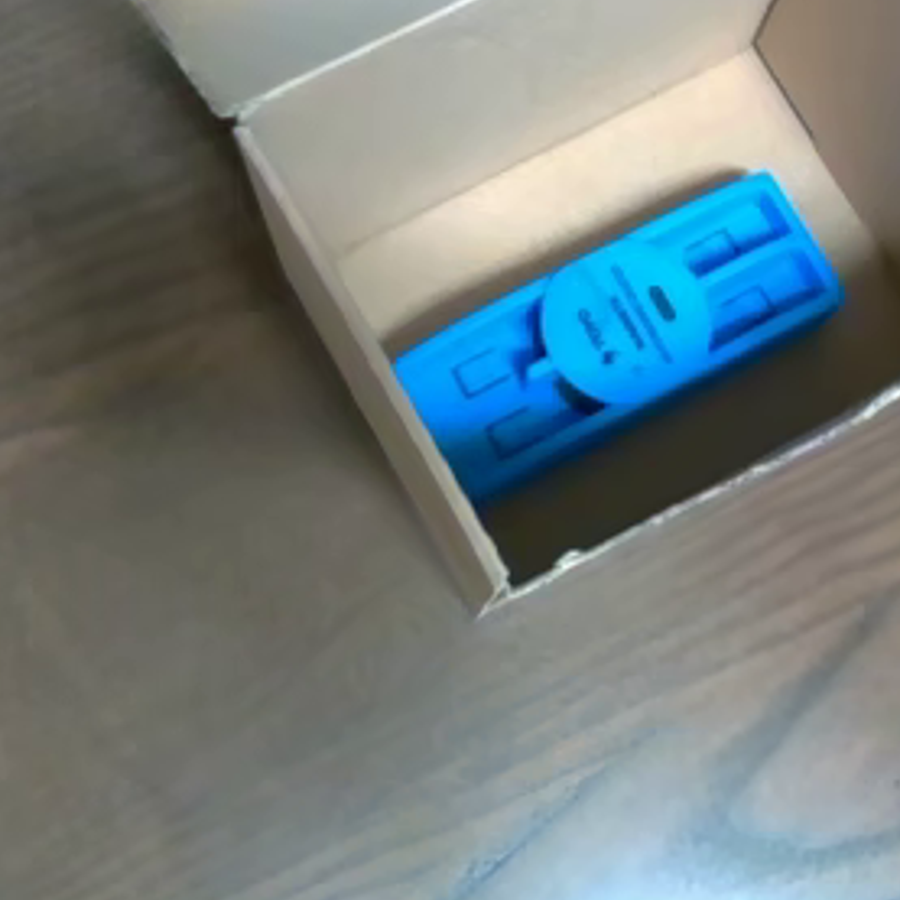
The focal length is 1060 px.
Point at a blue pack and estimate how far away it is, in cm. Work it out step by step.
Pixel: (713, 284)
Endpoints: (581, 260), (656, 400)
Apparent span = √((656 - 581)² + (400 - 260)²) = 159 px
True span ≈ 5.0 cm
Depth = focal length · true span / apparent span = 1060 · 5.0 / 159 = 33.3 cm
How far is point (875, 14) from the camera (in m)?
0.309
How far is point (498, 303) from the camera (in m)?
0.335
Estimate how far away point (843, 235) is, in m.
0.368
